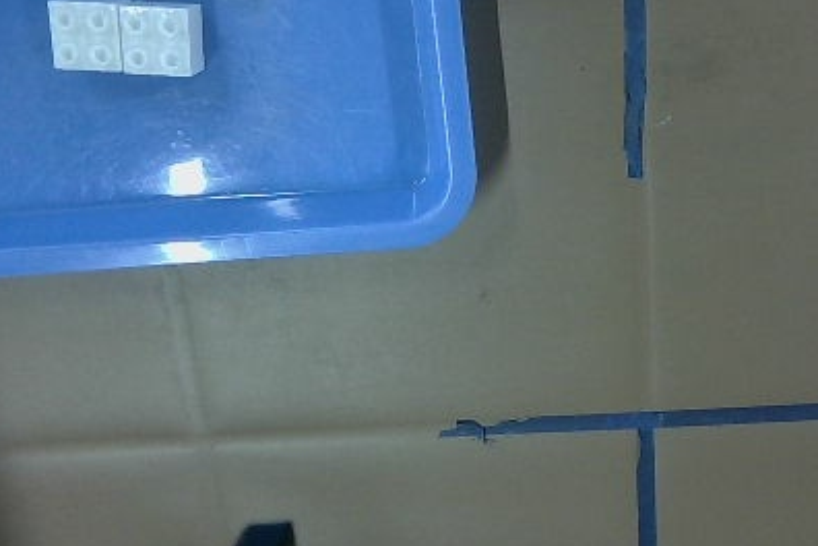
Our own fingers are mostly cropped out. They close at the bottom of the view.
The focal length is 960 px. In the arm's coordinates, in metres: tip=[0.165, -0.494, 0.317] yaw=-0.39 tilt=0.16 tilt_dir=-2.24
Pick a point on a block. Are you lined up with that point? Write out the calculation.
Block: pixel (162, 32)
Spot straight below the gripper: (567, 146)
Offset right in the image: about -0.189 m
Offset up in the image: about 0.061 m
Image right, in the arm's axes = (cos(yaw), sin(yaw)) = (cos(-0.39), sin(-0.39)) = (0.925, -0.380)
Image up, in the arm's axes = (-sin(yaw), cos(yaw)) = (0.380, 0.925)
Move = offset right * image right + offset up * image up = -0.189 * (0.925, -0.380) + 0.061 * (0.380, 0.925) = (-0.152, 0.128) m
New position = tip + move = (0.165, -0.494) + (-0.152, 0.128) = (0.013, -0.366) m
Distance to move = sqrt((-0.152)^2 + 0.128^2) = 0.199 m
Lined up (within 0.02 m)? 0.199 >= 0.02, so no
